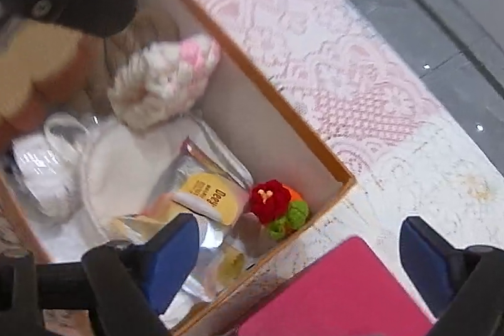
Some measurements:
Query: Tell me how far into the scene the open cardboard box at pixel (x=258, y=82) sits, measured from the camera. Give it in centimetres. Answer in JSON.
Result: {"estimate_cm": 38.7}
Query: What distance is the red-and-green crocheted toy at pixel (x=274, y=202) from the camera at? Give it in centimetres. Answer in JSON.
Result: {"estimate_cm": 38.1}
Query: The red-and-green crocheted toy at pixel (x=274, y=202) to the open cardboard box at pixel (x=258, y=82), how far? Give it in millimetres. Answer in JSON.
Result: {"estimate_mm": 100}
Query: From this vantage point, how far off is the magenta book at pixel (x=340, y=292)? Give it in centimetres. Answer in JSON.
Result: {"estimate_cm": 30.1}
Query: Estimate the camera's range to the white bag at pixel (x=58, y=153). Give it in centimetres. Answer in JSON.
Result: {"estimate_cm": 32.8}
